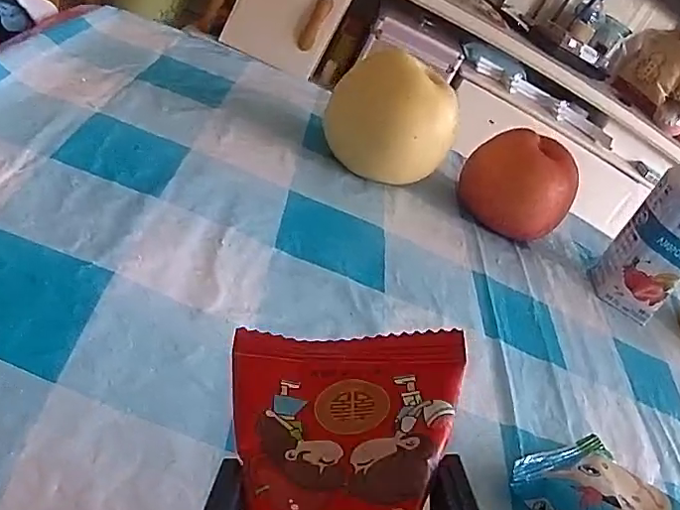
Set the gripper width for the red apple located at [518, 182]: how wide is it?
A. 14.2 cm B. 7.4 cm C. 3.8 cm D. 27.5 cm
B
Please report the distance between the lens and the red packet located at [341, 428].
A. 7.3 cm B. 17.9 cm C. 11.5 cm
C
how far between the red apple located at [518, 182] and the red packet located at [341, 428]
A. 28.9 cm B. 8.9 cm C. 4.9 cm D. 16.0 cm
A
